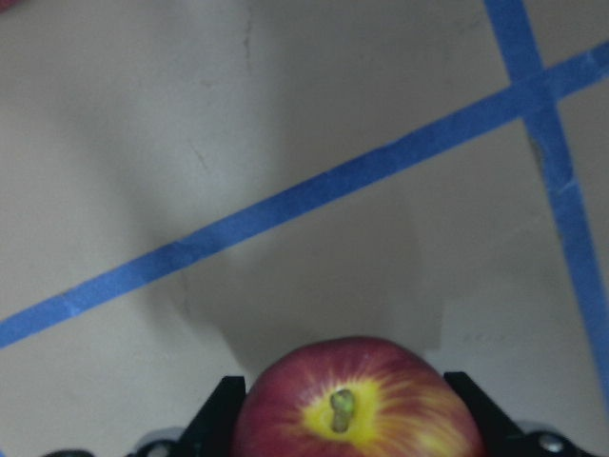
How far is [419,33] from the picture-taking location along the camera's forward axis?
0.418 ft

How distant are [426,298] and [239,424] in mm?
77

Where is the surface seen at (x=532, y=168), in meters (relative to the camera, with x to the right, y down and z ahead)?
(0.071, -0.020, 0.140)

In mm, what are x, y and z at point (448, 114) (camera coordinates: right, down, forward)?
(43, -35, 134)

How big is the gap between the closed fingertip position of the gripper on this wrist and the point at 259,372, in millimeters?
31

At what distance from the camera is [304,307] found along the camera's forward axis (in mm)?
157

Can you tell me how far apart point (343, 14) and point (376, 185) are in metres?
0.05

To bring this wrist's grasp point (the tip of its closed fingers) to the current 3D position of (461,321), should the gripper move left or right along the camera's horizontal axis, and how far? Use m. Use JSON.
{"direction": "right", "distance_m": 0.043}

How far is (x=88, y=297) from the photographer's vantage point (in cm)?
15.7

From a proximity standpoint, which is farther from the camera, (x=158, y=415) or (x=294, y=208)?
(x=158, y=415)

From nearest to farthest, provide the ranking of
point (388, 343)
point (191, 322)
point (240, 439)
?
point (240, 439), point (388, 343), point (191, 322)

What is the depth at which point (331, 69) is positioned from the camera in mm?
131

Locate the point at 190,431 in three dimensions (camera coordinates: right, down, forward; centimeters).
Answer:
(-2.9, 5.0, 10.9)

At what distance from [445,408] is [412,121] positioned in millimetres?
82

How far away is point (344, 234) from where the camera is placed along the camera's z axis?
0.15 m

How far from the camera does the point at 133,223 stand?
148mm

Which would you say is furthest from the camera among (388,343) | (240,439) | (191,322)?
(191,322)

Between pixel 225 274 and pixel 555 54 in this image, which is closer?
pixel 555 54

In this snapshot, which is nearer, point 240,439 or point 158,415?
point 240,439

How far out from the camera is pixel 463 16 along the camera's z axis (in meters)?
0.13

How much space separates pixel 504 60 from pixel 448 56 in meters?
0.02

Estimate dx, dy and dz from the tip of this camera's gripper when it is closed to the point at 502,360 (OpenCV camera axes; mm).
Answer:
(60, -9, 3)

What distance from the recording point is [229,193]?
144 millimetres

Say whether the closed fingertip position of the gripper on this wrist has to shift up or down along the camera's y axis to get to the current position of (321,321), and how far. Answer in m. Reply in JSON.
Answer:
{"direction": "up", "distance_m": 0.025}

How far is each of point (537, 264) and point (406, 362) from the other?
0.06 m

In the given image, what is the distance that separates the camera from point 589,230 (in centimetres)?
14.6
